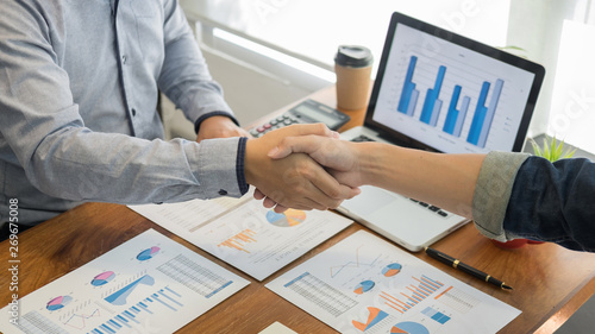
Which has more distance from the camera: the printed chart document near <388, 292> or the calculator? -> the calculator
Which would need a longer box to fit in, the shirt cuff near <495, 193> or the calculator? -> the calculator
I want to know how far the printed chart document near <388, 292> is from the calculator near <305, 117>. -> 0.5 meters
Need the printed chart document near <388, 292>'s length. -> 0.3 meters
